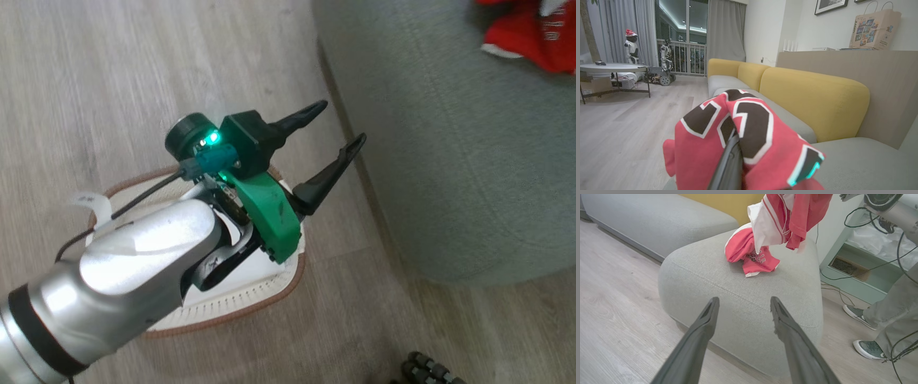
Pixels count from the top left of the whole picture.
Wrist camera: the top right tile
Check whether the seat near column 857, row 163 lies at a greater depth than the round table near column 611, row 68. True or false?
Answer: false
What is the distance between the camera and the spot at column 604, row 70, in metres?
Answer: approx. 1.486 m
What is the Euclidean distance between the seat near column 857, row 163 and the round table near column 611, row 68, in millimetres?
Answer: approx. 2415 mm
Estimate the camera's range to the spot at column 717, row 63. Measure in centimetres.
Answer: approx. 270.1 cm
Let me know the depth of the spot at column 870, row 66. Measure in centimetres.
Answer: approx. 82.6 cm
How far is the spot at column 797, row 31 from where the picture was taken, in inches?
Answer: approx. 79.1 in
